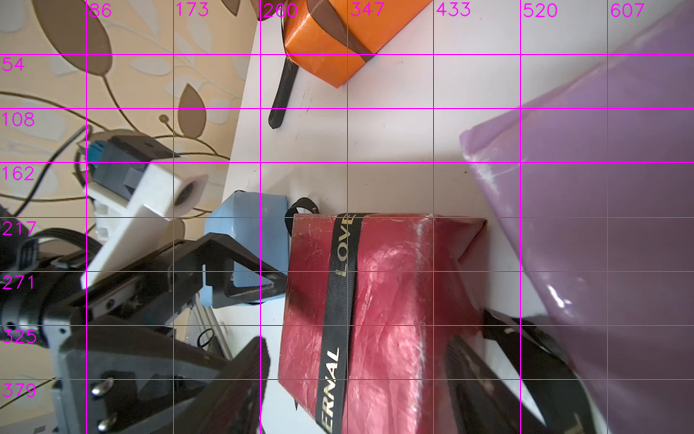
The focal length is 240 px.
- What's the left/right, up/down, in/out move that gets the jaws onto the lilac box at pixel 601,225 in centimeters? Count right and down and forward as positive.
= [7.7, -5.1, 0.4]
